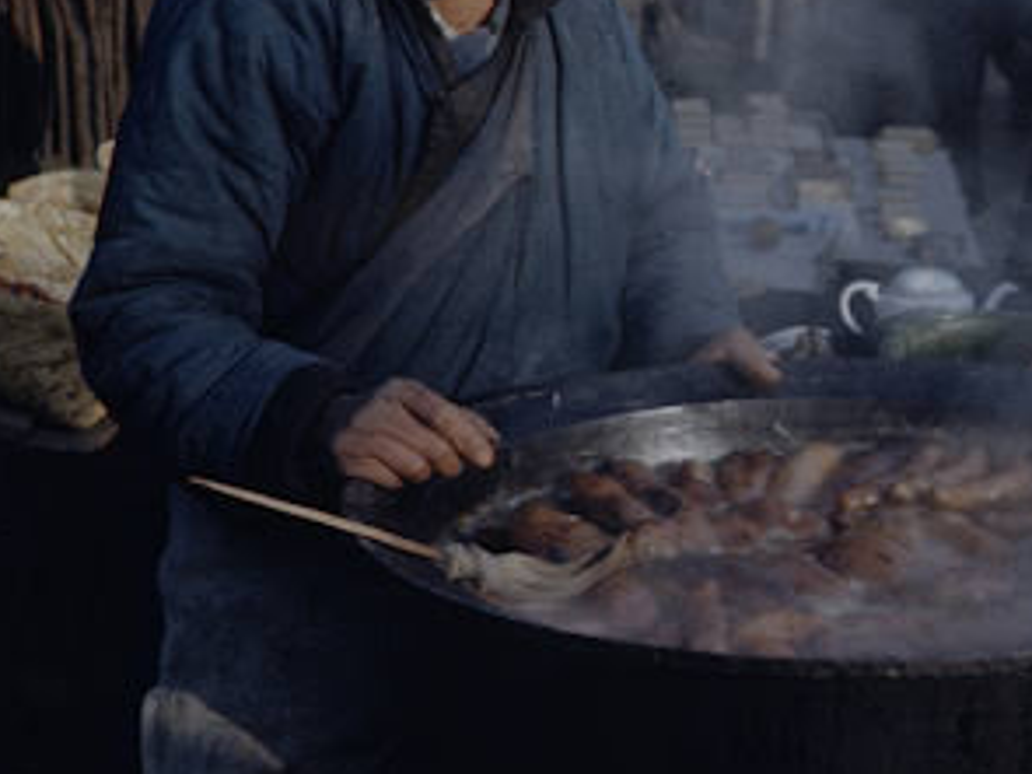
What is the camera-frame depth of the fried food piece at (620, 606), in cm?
202.7
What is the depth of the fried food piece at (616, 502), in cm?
230.3
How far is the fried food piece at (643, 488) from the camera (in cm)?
237.7
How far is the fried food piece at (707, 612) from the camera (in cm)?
196.9
